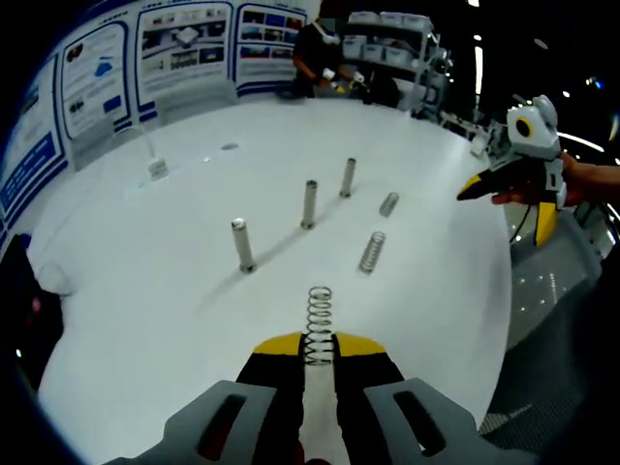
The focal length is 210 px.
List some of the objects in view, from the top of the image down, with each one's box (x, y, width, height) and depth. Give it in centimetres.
- metal cylindrical post: [340, 158, 16, 40]; 25.8 cm
- metal cylindrical post: [301, 180, 17, 50]; 23.2 cm
- metal cylindrical post: [232, 218, 24, 55]; 18.3 cm

